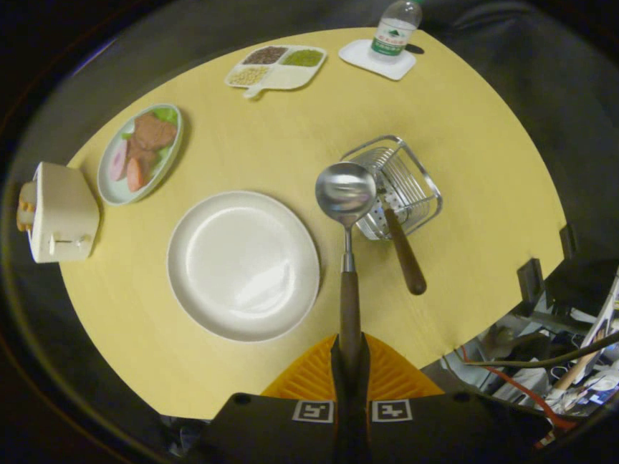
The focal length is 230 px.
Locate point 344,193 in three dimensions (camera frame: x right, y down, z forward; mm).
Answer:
(26, -33, 171)

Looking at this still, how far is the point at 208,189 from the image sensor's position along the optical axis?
1.046 ft

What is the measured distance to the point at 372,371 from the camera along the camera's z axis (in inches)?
3.48

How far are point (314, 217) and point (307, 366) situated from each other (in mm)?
230

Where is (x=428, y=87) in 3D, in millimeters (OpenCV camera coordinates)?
(204, -325, 323)

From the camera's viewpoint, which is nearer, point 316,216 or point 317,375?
point 317,375

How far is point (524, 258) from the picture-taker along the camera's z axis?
282 millimetres

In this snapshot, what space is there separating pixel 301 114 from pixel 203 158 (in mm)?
170

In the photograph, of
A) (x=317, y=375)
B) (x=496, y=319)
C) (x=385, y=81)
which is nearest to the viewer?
(x=317, y=375)

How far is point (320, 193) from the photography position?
0.588 ft

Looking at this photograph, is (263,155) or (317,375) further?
(263,155)

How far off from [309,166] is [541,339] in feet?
3.309

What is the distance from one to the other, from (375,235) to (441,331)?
0.652ft

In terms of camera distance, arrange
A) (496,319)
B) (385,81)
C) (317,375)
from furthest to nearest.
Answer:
1. (385,81)
2. (496,319)
3. (317,375)

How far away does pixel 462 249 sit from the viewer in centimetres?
28.9

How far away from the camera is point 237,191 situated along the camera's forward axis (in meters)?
0.285

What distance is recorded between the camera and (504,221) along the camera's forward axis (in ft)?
0.951

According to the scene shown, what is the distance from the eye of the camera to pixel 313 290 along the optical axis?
27.1cm

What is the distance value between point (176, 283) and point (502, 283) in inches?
19.77

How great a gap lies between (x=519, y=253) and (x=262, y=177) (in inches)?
17.44

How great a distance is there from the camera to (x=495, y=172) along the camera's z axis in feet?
0.985

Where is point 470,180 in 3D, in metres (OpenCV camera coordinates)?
(0.249, -0.101, 0.301)
